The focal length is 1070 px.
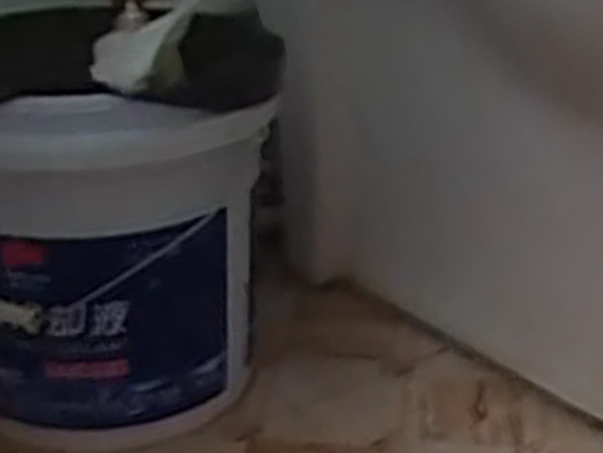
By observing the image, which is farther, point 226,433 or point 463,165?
point 463,165

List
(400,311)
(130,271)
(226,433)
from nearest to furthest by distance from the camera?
(130,271) < (226,433) < (400,311)

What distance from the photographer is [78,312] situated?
2.269 feet

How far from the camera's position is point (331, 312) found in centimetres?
91.2

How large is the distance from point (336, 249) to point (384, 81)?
0.230 meters

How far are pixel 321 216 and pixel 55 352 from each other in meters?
0.341

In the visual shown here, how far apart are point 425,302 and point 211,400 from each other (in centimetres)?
21.1

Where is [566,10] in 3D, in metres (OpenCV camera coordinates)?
(0.156, -0.126, 0.627)

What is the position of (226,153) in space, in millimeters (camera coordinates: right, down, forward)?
(-48, -47, 680)

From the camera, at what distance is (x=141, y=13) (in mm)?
823

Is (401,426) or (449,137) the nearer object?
(401,426)

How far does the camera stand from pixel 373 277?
857mm

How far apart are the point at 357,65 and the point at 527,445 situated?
11.96 inches

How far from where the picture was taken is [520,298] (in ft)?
2.911

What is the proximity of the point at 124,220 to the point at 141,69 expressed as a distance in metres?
0.106

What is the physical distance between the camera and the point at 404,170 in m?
0.991

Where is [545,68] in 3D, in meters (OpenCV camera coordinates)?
(0.149, -0.097, 0.653)

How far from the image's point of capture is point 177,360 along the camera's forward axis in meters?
0.735

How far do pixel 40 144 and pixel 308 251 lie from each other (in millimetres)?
417

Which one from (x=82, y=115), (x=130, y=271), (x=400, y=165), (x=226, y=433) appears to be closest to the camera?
(x=82, y=115)

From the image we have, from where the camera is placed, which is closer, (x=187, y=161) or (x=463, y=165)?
(x=187, y=161)

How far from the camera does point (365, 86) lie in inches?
32.70

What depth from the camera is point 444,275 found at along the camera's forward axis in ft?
2.848
